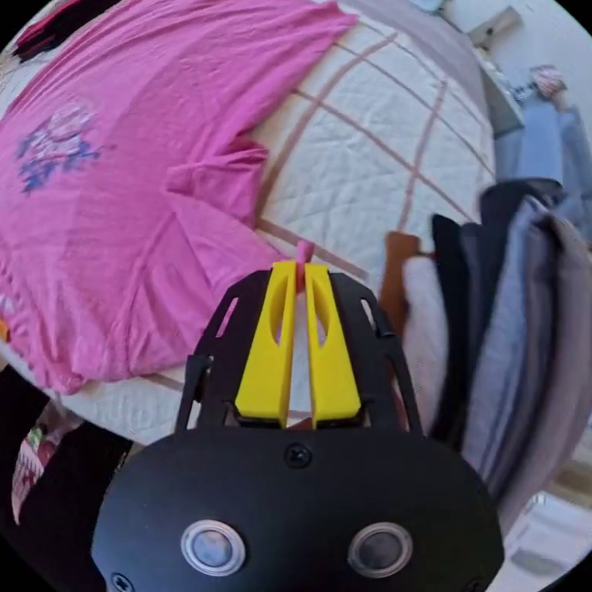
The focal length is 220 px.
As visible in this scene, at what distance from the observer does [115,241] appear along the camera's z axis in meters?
0.187

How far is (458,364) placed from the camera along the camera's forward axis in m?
0.145

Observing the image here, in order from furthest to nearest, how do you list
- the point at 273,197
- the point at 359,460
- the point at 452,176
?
the point at 452,176
the point at 273,197
the point at 359,460

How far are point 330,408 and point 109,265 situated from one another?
25.9 cm

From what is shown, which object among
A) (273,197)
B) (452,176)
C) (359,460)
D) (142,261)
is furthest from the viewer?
(452,176)

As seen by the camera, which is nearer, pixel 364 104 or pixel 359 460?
pixel 359 460

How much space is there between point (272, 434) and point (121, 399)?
29.3 centimetres

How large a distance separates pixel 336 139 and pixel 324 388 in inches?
12.63

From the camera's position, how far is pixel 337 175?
0.872 ft

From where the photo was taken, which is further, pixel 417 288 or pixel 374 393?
pixel 417 288

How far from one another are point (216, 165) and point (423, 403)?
1.040ft

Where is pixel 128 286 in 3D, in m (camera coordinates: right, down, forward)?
(-0.182, -0.010, 0.198)

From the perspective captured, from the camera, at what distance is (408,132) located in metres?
0.295

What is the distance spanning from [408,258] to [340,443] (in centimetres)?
24.8

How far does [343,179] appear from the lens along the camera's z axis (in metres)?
0.269

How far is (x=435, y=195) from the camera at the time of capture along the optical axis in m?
0.322

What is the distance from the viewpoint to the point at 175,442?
4.6cm

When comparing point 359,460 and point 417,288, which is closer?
point 359,460

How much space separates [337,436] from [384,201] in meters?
0.323

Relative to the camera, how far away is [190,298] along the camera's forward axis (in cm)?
21.8

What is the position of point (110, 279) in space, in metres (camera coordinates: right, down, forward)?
(-0.205, -0.017, 0.190)

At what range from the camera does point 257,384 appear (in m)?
0.066

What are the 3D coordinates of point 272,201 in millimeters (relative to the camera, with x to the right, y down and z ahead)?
(-28, -112, 246)
